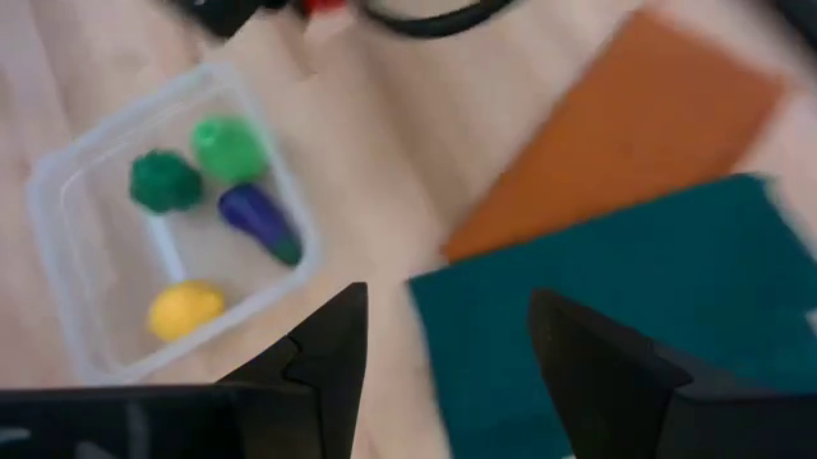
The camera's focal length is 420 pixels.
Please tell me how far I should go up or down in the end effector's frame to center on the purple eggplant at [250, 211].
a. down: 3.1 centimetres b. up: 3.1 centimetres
a
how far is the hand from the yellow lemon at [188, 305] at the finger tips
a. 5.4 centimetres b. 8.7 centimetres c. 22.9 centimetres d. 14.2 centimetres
c
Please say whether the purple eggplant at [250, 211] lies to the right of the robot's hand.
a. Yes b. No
b
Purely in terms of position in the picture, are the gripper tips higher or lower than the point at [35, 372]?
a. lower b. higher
b
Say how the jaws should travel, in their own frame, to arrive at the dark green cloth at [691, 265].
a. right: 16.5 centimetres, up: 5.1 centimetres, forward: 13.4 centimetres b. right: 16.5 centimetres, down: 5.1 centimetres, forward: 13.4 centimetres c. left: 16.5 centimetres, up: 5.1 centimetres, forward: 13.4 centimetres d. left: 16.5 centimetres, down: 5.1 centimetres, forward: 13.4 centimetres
b
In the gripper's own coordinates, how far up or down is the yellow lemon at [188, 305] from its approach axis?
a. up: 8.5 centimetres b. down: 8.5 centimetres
b
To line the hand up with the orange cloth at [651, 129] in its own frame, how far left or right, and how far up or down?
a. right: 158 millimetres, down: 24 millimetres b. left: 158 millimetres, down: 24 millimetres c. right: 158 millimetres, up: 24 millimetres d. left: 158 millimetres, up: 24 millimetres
c
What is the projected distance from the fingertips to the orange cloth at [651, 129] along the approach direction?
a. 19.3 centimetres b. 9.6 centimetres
a
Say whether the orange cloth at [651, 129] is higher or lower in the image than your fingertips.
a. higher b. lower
a
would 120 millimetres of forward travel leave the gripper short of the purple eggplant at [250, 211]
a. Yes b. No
a
